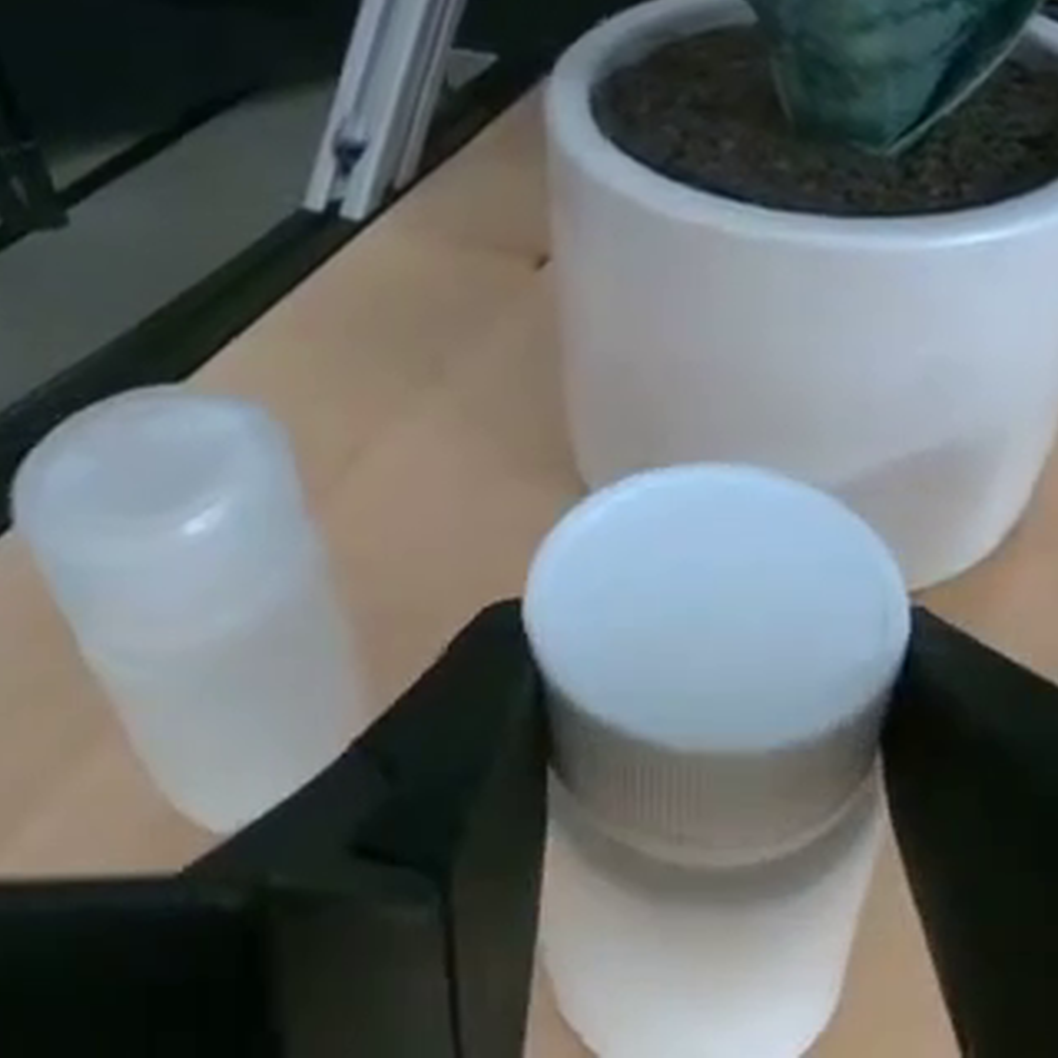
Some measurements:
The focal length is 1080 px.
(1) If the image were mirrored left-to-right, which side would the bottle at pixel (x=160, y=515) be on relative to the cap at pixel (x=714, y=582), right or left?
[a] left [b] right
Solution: b
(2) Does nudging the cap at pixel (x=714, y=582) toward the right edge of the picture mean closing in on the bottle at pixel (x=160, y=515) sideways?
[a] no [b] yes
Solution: a
